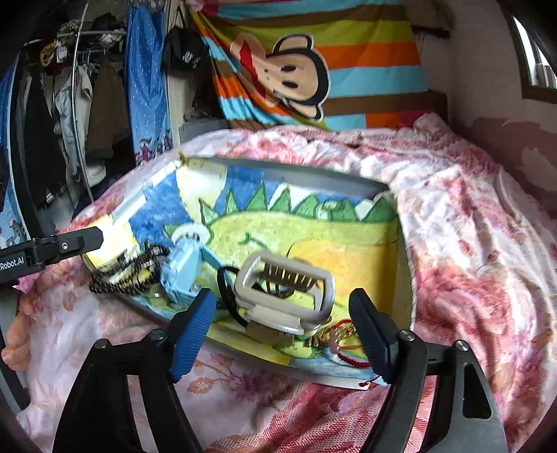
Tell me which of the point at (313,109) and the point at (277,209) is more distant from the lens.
the point at (313,109)
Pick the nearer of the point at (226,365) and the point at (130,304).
the point at (226,365)
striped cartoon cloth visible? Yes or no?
yes
